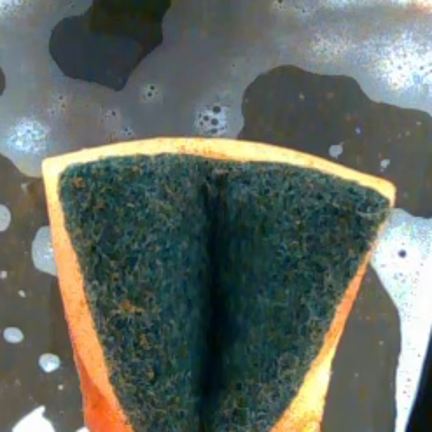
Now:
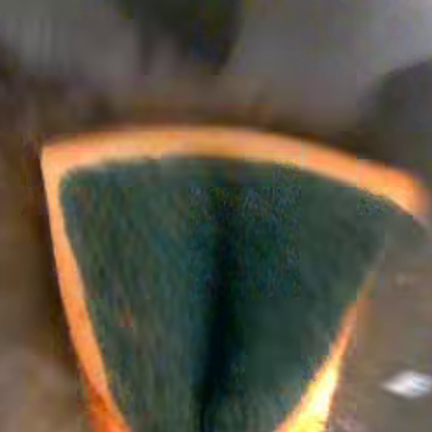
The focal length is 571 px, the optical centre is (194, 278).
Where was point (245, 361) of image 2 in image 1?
moved
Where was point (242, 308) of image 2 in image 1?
moved
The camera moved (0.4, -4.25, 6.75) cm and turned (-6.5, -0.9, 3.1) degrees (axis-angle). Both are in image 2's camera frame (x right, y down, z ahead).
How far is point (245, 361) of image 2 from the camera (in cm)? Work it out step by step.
In image 1: it moved, so can't triangulate
Depth ≈ 8.4 cm
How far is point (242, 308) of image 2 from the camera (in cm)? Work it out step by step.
In image 1: it moved, so can't triangulate
Depth ≈ 8.4 cm
